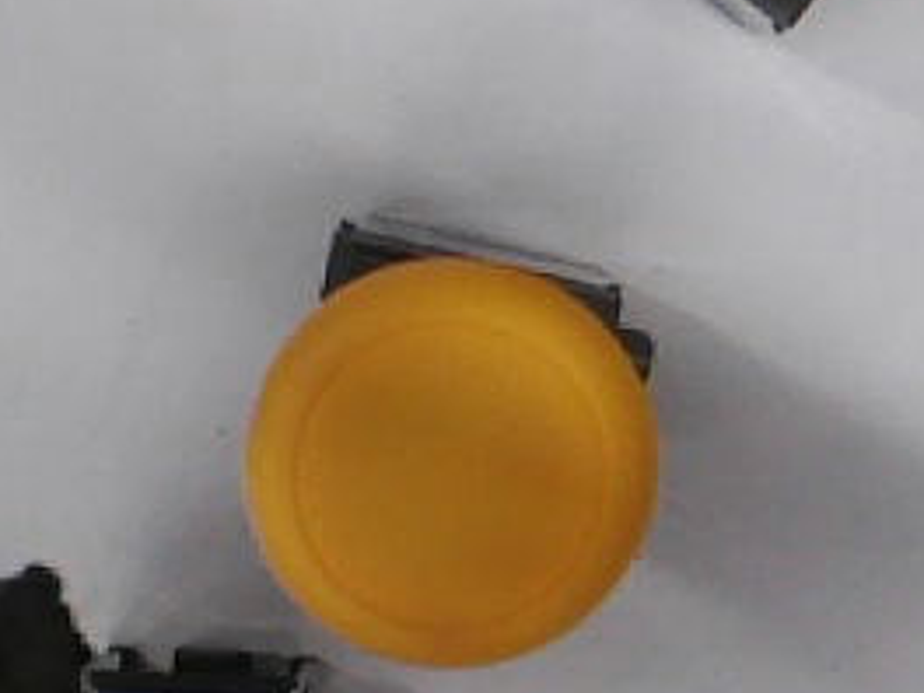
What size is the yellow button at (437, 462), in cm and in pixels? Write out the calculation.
Physical span ≈ 3.8 cm
Edge pixels: (250, 462), (656, 462)
Apparent span = 656 − 250 = 406 px
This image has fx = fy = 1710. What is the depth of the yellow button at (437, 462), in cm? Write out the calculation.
Distance = focal length × physical span / apparent span = 1710 × 3.8 / 406 = 16.0 cm
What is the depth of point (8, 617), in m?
0.115
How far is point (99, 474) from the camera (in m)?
0.233
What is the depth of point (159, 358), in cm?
23.2
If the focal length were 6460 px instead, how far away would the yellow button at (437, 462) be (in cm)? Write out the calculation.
Distance = focal length × physical span / apparent span = 6460 × 3.8 / 406 = 60.5 cm
